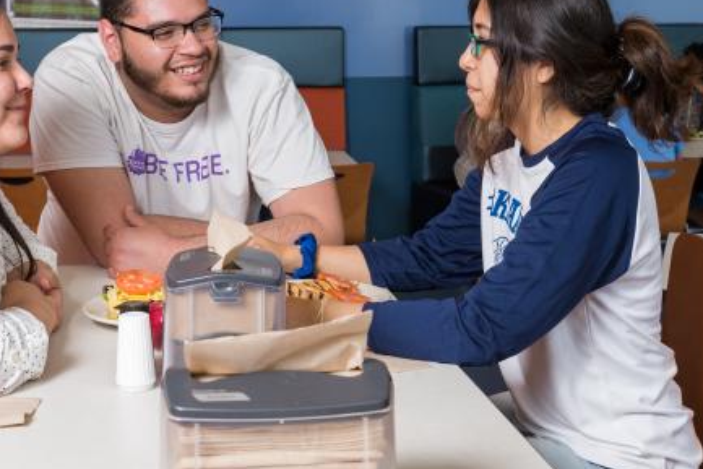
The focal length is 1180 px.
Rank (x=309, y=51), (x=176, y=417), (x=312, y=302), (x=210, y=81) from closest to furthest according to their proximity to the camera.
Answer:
(x=176, y=417)
(x=312, y=302)
(x=210, y=81)
(x=309, y=51)

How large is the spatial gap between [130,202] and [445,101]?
4.17 metres

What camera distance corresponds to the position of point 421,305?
1.77m

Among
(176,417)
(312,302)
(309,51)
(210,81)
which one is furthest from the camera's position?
(309,51)

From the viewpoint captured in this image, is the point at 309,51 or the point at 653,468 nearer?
the point at 653,468

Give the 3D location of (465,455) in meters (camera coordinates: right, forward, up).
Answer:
(0.15, 1.55, -0.29)

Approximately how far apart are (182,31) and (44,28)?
156 inches

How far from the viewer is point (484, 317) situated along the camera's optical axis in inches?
68.3

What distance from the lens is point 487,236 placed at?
2193 mm

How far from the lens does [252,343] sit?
46.4 inches

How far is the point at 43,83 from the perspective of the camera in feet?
9.18

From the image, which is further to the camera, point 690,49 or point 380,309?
point 690,49

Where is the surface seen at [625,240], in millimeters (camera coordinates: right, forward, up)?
(418, 1796, -10)

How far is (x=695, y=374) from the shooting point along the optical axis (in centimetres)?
226

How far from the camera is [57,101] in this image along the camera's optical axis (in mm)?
2732

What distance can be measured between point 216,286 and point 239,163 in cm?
129

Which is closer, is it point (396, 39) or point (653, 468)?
point (653, 468)

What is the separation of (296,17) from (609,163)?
5004 millimetres

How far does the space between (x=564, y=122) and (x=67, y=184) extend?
1261 mm

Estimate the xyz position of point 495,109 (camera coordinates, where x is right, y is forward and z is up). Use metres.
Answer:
(0.24, 1.98, 0.21)

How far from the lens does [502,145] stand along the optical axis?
85.7 inches

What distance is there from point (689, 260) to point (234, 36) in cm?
432

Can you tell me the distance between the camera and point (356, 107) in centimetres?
677
